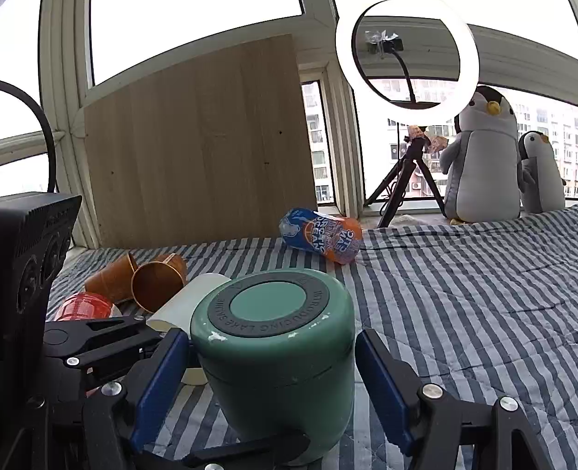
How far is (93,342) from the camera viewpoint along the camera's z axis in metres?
0.117

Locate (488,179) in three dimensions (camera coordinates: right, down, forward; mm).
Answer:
(391, -116, 450)

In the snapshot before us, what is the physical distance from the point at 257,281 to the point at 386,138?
553 millimetres

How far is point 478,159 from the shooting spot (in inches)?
17.96

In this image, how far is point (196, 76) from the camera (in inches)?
19.72

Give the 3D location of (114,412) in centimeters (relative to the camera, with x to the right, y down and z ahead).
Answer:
(-4.8, 4.8, 5.6)

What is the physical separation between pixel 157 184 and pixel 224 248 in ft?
0.742

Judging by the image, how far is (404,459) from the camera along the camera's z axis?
0.129 metres

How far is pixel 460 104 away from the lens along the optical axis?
353 mm

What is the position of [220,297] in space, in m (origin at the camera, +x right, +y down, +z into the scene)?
(-0.033, 0.030, 0.132)

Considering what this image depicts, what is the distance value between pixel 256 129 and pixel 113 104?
378 millimetres

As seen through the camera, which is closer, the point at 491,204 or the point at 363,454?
the point at 363,454

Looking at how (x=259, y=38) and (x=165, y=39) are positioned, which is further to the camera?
(x=165, y=39)

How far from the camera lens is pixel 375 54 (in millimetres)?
438

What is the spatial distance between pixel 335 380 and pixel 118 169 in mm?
669

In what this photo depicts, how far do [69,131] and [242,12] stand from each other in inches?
22.32

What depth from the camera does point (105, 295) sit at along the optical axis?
33.5 cm

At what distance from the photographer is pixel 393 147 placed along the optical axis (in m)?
0.587

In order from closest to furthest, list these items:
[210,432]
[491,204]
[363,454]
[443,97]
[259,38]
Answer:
1. [363,454]
2. [210,432]
3. [443,97]
4. [491,204]
5. [259,38]

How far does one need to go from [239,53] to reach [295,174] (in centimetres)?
27.5

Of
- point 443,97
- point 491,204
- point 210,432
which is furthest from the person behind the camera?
point 491,204

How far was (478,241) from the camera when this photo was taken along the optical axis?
0.400 m

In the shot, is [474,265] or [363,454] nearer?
[363,454]
